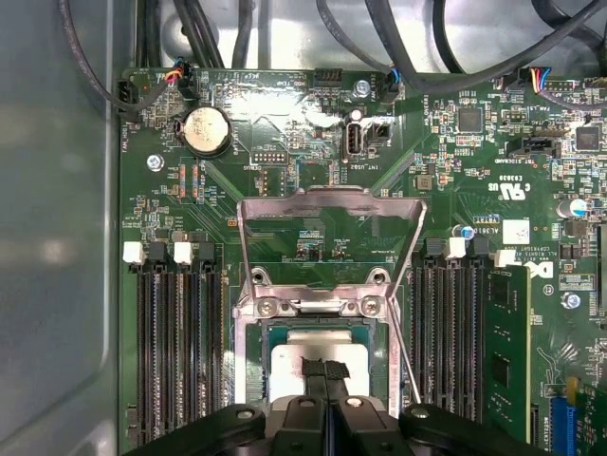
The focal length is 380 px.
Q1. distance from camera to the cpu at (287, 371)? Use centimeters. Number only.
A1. 16.6

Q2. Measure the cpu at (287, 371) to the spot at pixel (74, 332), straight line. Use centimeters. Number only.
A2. 8.7

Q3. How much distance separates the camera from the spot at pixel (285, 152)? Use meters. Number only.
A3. 0.176

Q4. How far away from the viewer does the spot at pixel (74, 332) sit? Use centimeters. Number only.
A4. 14.1

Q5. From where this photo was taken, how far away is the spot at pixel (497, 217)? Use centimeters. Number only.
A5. 18.0

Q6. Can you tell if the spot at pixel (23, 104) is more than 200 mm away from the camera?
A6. no

